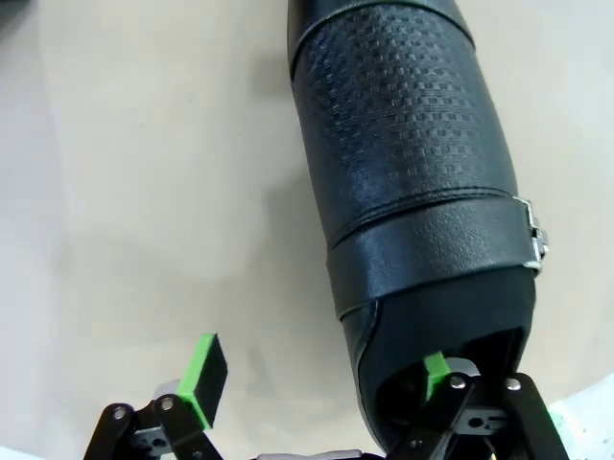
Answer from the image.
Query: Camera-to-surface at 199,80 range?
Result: 15.1 centimetres
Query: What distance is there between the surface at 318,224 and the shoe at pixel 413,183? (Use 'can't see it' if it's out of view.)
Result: 8.6 centimetres
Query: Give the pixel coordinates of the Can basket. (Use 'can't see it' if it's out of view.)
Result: can't see it
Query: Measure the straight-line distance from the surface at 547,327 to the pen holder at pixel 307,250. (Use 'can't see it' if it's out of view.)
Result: can't see it
